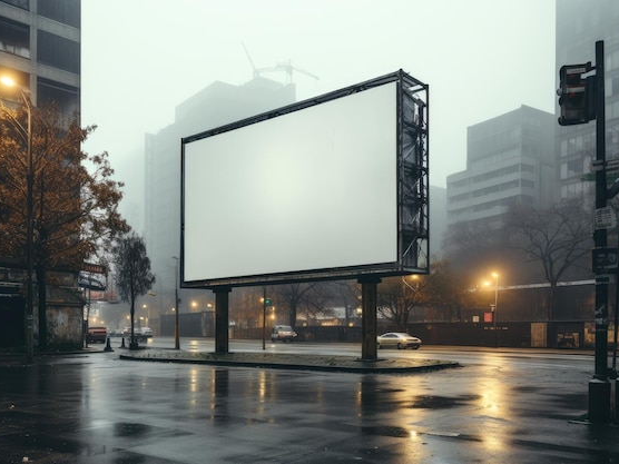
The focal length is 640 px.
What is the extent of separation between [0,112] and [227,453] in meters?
34.0

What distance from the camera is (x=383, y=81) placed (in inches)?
1123

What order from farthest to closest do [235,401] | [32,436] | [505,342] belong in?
[505,342]
[235,401]
[32,436]

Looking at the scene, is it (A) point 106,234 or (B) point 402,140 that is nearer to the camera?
(B) point 402,140

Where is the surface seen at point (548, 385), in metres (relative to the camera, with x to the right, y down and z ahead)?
(7.14, 4.60, 19.12)

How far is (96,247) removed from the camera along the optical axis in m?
40.5

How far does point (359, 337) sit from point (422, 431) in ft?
214

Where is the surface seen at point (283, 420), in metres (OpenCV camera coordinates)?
(-0.49, 3.54, 11.94)

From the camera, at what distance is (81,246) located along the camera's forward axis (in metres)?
38.8

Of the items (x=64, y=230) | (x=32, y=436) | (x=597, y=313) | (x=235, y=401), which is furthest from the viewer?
(x=64, y=230)

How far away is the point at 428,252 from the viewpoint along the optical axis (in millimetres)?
29298

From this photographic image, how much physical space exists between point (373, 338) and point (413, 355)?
946cm

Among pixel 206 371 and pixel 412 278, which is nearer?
pixel 206 371

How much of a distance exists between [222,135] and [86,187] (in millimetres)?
11096

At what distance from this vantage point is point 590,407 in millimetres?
11793

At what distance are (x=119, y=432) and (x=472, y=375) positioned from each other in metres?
15.5

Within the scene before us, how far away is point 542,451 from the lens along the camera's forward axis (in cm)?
908

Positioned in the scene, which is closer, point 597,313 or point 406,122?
point 597,313

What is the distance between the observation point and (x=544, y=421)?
11.9m

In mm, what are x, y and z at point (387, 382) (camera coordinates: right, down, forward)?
(2511, 4811, 20381)

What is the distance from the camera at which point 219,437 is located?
32.8 ft

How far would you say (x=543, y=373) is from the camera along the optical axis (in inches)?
948

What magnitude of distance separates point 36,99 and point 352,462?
44245 mm
